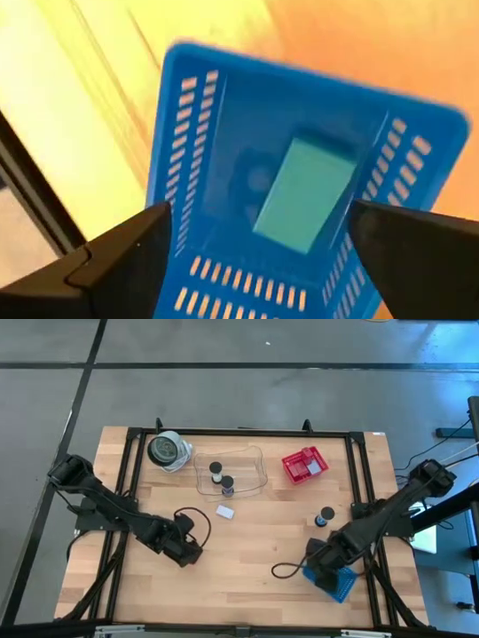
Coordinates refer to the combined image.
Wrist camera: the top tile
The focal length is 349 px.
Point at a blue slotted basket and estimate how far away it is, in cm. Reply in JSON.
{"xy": [203, 182], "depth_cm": 21.0}
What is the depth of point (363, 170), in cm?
18.7
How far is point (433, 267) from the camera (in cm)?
7.0
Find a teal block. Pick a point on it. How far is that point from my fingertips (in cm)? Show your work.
Where the fingertips would meet: pixel (265, 216), depth ≈ 10.9 cm
Teal block: pixel (304, 194), depth ≈ 18.2 cm
Forward = object depth − fingertip depth = 18.2 − 10.9 = 7.3 cm
Right of the fingertips ≈ 2.7 cm
Down from the fingertips ≈ 0.0 cm
Total distance = √(forward² + right² + down²) = √(7.3² + 2.7² + 0.0²) = 7.8 cm
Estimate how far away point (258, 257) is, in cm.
22.4
